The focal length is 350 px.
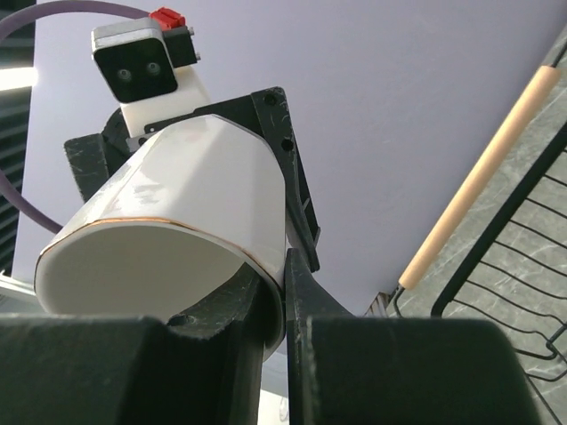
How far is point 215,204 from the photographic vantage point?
119 mm

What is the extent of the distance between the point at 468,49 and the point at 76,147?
0.675 m

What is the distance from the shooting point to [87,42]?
0.648 meters

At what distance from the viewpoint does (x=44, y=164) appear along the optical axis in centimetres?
76.0

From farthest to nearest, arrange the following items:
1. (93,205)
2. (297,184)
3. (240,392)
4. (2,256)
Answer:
(2,256) > (297,184) > (93,205) > (240,392)

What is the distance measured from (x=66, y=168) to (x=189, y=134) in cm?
74.3

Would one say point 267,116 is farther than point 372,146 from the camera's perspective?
No

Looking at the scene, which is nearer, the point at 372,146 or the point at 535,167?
the point at 535,167

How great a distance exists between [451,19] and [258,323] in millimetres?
710

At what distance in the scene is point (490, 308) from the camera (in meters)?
0.518

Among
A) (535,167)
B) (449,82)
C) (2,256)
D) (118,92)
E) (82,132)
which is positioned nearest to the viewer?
(118,92)

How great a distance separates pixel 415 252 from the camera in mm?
814

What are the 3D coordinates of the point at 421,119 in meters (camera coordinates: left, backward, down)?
(-0.273, -0.683, -0.184)

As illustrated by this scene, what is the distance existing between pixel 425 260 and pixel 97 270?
331 mm

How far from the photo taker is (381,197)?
75.8cm

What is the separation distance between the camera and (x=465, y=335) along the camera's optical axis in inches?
1.29

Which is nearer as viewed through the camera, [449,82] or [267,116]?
[267,116]

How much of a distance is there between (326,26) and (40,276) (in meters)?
0.640

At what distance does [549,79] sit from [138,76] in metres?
0.330

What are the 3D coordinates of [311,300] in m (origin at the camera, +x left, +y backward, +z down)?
(-0.007, -0.087, 0.022)

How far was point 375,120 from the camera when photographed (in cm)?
68.8

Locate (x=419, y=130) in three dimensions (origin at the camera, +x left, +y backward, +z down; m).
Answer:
(-0.273, -0.692, -0.165)

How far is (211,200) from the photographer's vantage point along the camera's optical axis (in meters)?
0.119
